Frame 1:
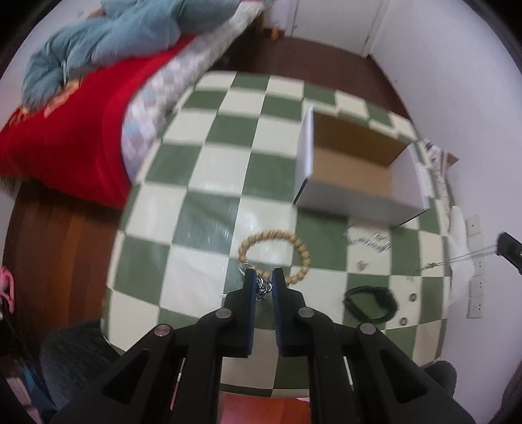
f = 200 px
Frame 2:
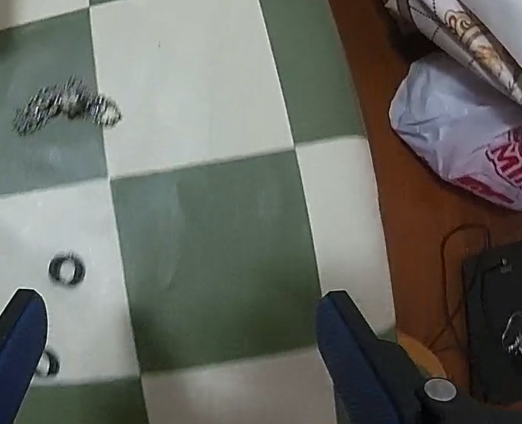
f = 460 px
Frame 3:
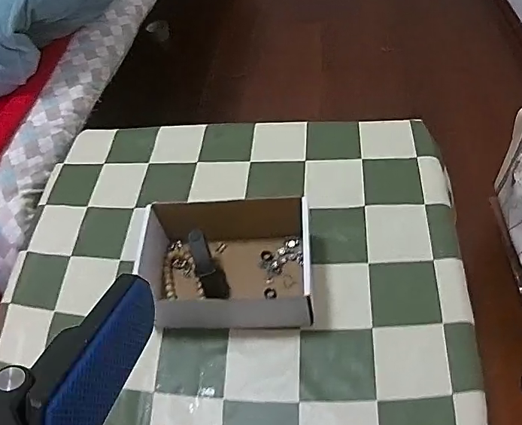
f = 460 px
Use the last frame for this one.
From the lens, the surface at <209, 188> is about 62 cm away.
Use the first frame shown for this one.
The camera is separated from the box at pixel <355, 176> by 29 cm.
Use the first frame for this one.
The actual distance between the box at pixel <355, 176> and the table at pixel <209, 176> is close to 23 cm.
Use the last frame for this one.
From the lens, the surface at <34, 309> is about 54 cm away.
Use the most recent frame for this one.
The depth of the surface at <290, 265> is 54 cm.
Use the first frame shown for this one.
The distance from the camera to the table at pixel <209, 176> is 27 cm.
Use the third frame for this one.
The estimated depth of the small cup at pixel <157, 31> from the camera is 168 cm.
